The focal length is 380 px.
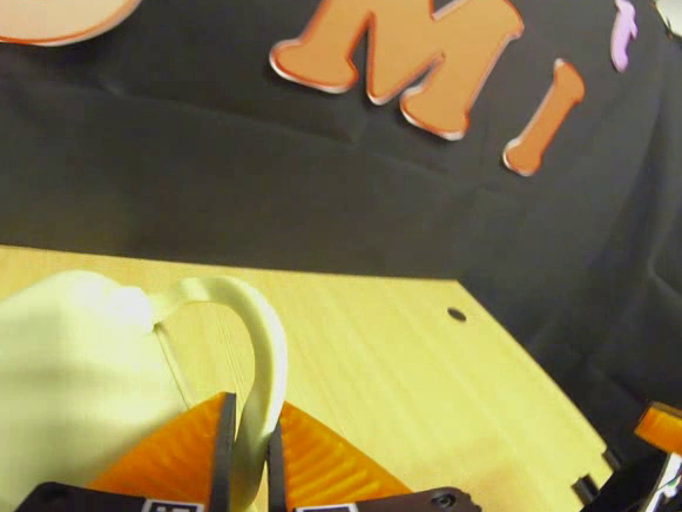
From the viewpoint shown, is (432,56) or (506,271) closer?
(432,56)

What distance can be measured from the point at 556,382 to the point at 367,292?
2.555 feet

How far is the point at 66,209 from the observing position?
0.433 metres

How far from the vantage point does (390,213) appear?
2.340 ft

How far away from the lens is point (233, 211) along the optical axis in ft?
1.860

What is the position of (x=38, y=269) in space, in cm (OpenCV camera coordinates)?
(-50.7, 3.0, 48.5)

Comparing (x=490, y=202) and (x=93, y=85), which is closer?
(x=93, y=85)

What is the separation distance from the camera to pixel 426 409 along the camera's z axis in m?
0.613

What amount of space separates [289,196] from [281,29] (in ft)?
0.967

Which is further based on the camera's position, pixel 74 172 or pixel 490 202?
pixel 490 202

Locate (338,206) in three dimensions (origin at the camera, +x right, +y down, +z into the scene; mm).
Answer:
(-2, -98, 648)

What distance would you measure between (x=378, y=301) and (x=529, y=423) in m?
0.483

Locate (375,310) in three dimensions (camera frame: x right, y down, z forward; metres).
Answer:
(0.077, 0.134, 0.811)

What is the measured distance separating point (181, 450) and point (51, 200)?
19.90 inches

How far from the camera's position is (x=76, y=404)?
11.4cm

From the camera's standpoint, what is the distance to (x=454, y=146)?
64.6 centimetres

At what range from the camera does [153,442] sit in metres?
0.095

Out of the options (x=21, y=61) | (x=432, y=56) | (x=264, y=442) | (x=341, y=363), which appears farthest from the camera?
(x=341, y=363)

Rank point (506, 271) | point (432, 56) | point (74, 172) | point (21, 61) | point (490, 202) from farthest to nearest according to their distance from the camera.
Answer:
point (506, 271)
point (490, 202)
point (432, 56)
point (74, 172)
point (21, 61)

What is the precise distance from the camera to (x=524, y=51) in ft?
1.785

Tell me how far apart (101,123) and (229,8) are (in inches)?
9.06

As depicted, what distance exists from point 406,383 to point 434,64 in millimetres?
612

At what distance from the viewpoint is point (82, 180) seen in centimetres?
41.4
